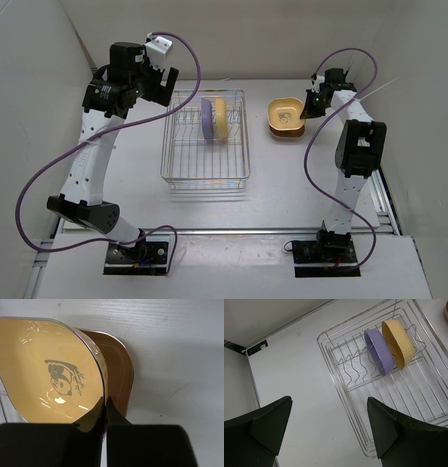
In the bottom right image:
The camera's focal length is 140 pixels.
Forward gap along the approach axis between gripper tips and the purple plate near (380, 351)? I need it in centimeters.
20.0 cm
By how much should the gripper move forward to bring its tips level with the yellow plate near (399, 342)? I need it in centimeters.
20.8 cm
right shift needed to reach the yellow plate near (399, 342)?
yes
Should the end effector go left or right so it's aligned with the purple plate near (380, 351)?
right
